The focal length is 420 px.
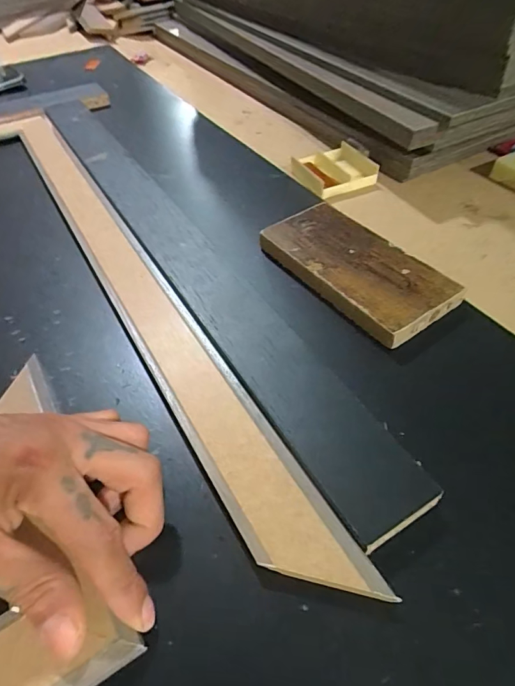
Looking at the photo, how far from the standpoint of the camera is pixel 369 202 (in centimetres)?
42.5

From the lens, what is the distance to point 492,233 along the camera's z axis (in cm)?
37.4

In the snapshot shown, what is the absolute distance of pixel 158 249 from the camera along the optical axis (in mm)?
355

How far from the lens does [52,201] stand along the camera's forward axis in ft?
1.427

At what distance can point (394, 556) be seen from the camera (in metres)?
0.206

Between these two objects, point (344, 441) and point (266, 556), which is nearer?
point (266, 556)

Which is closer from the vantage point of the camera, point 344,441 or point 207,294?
point 344,441

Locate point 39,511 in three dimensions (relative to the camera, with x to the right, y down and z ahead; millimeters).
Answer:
(-89, 69, 174)

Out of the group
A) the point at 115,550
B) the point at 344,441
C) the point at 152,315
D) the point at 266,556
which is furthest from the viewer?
the point at 152,315

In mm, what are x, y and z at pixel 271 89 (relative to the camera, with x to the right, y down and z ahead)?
(18, -336, 562)

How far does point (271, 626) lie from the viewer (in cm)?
19.0

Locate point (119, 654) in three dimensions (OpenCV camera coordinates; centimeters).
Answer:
(-5.8, 13.1, 17.9)

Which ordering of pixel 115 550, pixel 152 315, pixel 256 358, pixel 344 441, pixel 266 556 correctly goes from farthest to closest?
1. pixel 152 315
2. pixel 256 358
3. pixel 344 441
4. pixel 266 556
5. pixel 115 550

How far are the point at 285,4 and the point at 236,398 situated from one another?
0.572m

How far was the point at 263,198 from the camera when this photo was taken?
0.422 meters

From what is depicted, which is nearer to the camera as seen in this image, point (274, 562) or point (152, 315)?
point (274, 562)

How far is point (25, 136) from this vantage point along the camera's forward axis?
523 millimetres

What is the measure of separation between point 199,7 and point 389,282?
0.654m

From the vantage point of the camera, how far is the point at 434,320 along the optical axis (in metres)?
0.303

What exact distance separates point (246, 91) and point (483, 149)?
0.339 m

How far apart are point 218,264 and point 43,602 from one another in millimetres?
243

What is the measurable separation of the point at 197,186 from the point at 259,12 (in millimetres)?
364

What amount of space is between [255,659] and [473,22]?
0.472 meters
